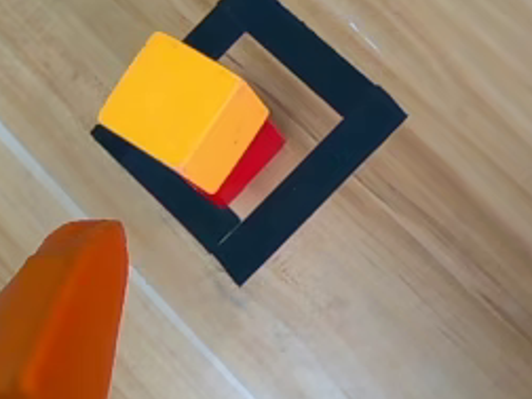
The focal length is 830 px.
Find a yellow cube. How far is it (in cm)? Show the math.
Location: (178, 104)
Edges: (127, 72), (245, 149)
Size in the image = √((245 - 127)² + (149 - 72)²) = 141 px
Real size ≈ 5.2 cm
Distance = focal length · real size / size in the image = 830 · 5.2 / 141 = 30.6 cm
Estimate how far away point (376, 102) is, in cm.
35.7
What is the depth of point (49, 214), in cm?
37.3
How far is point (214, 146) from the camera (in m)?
0.29
